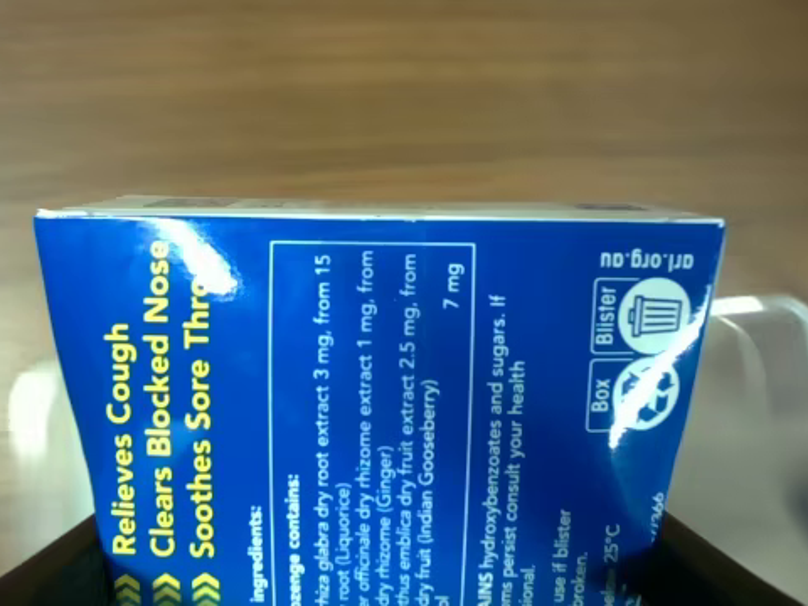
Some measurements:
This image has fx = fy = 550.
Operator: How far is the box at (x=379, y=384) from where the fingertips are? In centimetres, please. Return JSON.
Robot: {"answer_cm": 3.7}
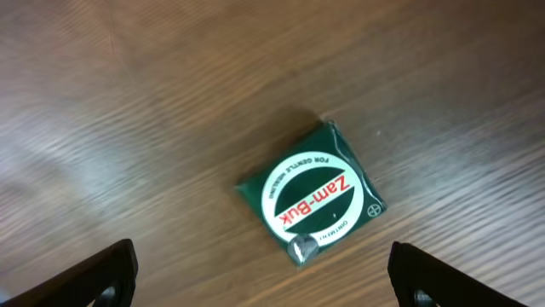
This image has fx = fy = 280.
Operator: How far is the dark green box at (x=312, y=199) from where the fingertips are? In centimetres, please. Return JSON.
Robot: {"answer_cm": 6.5}
